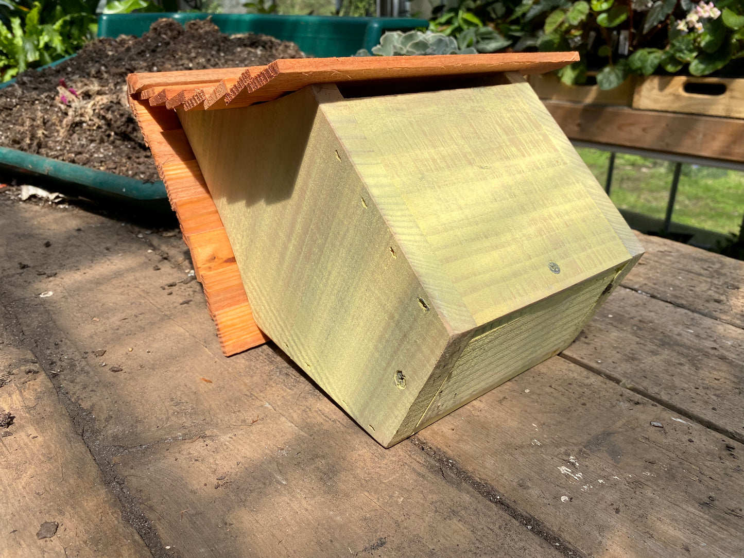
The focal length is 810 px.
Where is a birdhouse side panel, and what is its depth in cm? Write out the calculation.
Position in the image: (490, 193)
Opposite edges: (394, 97), (577, 282)
Apparent size = sqrt((577 - 394)^2 + (282 - 97)^2) = 260 px
Real size ≈ 14.8 cm
Depth = focal length * real size / apparent size = 810 * 14.8 / 260 = 46.1 cm
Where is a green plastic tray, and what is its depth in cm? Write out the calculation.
Position in the image: (279, 28)
Opposite edges: (98, 21), (426, 26)
Apparent size = sqrt((426 - 98)^2 + (26 - 21)^2) = 328 px
Real size ≈ 44.2 cm
Depth = focal length * real size / apparent size = 810 * 44.2 / 328 = 109.2 cm
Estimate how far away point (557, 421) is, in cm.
48.7
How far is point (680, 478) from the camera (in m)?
0.446
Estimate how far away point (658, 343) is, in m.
0.571
